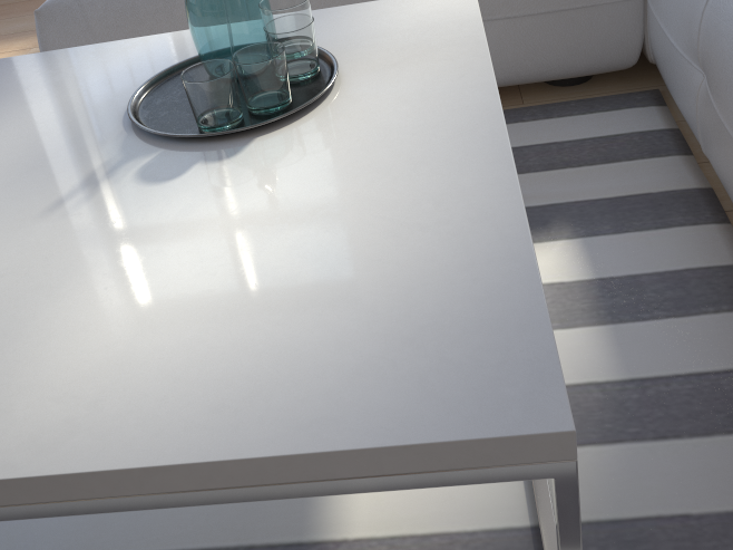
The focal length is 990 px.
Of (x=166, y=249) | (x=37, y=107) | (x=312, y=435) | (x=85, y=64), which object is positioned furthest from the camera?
(x=85, y=64)

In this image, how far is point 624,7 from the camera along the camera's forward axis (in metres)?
2.11

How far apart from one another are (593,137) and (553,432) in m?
1.37

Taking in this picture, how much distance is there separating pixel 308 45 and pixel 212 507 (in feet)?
2.24

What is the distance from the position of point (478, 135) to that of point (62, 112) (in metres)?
0.69

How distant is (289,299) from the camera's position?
1.03 m

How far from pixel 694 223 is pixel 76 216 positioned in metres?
1.09

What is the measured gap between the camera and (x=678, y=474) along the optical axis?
1332 millimetres

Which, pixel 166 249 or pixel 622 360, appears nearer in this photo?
pixel 166 249

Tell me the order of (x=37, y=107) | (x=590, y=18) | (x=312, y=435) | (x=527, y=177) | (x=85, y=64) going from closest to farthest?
(x=312, y=435) → (x=37, y=107) → (x=85, y=64) → (x=527, y=177) → (x=590, y=18)

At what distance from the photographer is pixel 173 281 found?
1.09 meters

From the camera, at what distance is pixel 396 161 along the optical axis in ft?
4.07

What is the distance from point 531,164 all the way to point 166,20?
856 millimetres

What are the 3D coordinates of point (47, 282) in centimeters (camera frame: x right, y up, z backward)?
(-37, -1, -113)

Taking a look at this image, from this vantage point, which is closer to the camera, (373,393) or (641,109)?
(373,393)

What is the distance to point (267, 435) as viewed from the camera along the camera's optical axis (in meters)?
0.87

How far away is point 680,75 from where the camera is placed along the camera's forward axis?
6.17 feet

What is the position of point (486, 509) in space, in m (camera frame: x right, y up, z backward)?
(0.16, -0.31, -1.33)

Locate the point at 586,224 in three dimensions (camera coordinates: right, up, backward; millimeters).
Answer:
(401, 93, -1831)

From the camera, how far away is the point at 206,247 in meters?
1.14

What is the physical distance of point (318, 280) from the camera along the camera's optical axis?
1053 mm

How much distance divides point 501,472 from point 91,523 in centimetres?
77

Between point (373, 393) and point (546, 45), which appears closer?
point (373, 393)
